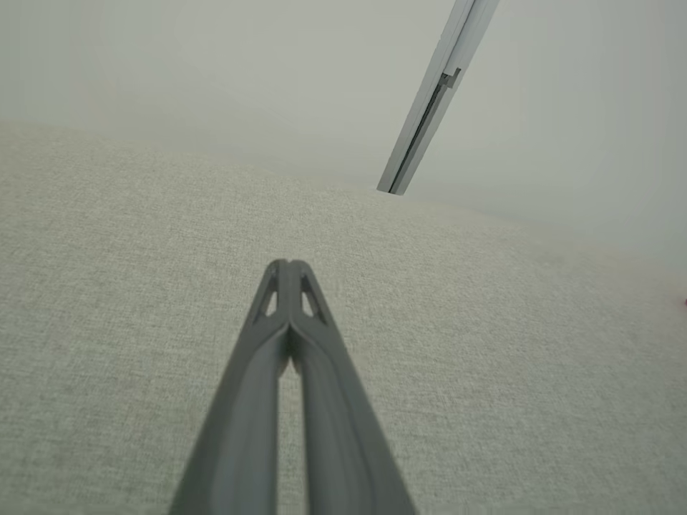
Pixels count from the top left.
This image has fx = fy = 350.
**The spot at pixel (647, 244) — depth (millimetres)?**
The estimated depth of the spot at pixel (647, 244) from the camera is 932 millimetres.

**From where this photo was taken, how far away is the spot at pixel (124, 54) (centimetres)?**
The distance from the camera to the spot at pixel (124, 54) is 55.1 centimetres.

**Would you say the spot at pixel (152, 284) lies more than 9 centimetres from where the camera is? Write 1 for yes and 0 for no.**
1

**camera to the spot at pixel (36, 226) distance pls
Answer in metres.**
Along the camera's viewing axis, the spot at pixel (36, 226) is 0.208 metres out.

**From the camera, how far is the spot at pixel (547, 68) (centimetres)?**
The spot at pixel (547, 68) lies at roughly 65.5 centimetres from the camera.

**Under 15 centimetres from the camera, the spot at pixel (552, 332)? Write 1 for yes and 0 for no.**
0

